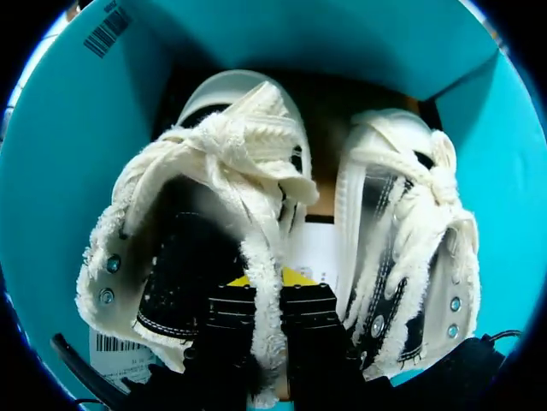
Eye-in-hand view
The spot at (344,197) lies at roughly 4.8 inches from the camera.
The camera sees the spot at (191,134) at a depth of 2.4 inches.
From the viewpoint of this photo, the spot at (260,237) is 3.0 inches away.
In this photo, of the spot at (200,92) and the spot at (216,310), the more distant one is the spot at (200,92).
